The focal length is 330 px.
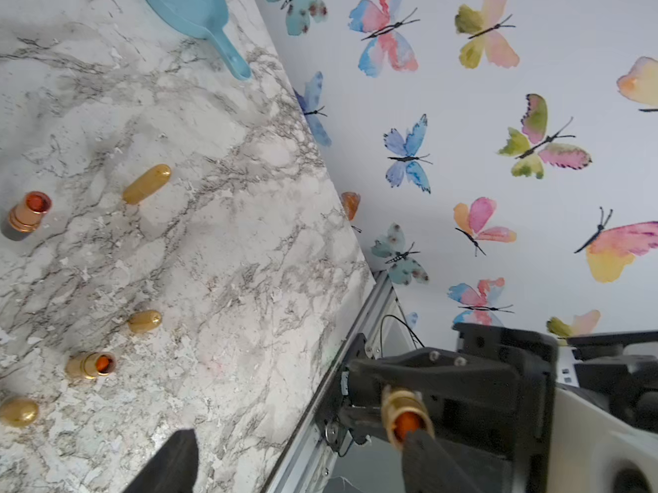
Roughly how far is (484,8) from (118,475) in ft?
2.44

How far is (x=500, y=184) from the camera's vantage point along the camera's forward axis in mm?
654

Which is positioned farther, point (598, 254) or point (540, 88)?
point (598, 254)

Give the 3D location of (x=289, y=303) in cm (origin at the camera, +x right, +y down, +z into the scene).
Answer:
(-6.3, 8.2, 50.4)

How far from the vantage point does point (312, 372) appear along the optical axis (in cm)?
51.4

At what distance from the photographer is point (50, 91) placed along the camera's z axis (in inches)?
11.48

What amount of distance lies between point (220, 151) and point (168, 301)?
214mm

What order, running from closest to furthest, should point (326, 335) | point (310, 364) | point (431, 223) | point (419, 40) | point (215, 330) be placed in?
point (215, 330) < point (310, 364) < point (326, 335) < point (419, 40) < point (431, 223)

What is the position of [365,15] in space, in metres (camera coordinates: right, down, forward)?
(0.062, -0.393, 0.625)

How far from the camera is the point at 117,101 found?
34.4 centimetres

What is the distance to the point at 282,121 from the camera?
59.7 cm

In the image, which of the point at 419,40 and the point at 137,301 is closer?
the point at 137,301

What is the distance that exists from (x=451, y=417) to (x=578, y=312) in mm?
655

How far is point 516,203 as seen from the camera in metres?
0.66

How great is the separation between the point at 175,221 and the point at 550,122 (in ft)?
1.97

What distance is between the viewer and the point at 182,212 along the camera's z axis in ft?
1.25

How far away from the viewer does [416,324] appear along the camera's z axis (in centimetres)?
85.5

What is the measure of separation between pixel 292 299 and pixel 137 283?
0.790ft

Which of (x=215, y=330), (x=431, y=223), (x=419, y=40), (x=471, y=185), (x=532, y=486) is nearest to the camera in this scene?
(x=532, y=486)

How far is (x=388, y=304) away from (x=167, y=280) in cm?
54.1

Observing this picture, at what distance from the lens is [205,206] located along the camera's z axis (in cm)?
41.2

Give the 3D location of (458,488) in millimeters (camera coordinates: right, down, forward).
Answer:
(28, 49, 74)

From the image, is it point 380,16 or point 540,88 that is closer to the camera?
point 540,88
